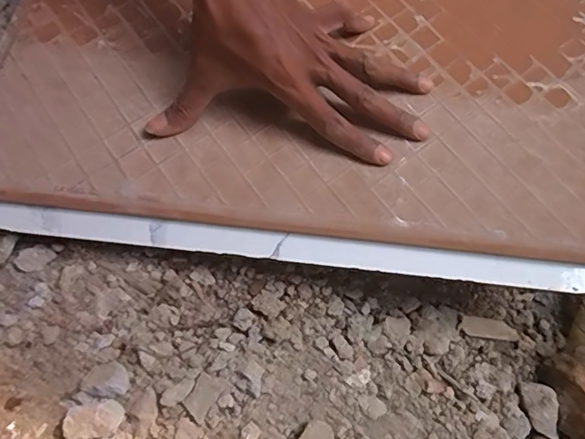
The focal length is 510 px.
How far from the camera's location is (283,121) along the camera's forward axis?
38.5 centimetres

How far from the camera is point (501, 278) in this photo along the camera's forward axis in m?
0.33

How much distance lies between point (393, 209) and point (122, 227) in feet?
0.62

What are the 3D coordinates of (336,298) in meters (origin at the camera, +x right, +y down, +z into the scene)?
(0.036, 0.059, 0.395)

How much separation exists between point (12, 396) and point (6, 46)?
26.7 cm

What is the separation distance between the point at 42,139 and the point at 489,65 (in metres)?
0.34

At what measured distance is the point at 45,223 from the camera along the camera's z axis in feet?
1.29

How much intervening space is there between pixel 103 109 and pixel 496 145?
29.7 cm

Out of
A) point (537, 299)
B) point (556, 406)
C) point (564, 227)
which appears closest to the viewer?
point (564, 227)

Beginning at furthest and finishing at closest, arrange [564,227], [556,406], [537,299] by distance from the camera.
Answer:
[537,299], [556,406], [564,227]

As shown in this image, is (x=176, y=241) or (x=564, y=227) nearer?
(x=564, y=227)

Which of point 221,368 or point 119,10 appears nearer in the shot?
point 221,368

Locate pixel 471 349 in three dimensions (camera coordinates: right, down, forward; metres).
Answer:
(0.141, 0.102, 0.393)

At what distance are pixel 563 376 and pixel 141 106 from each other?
0.39 m

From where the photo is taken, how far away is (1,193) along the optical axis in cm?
39.5

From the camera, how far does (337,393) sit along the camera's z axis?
0.38 meters

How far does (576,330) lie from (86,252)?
404mm

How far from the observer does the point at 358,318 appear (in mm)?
393

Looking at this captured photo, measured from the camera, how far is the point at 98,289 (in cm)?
39.9

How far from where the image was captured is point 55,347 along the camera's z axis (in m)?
0.39

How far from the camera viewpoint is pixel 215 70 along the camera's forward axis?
35.8 centimetres

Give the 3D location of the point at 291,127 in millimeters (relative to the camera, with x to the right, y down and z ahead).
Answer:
(1, -70, 382)

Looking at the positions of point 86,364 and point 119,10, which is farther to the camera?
point 119,10
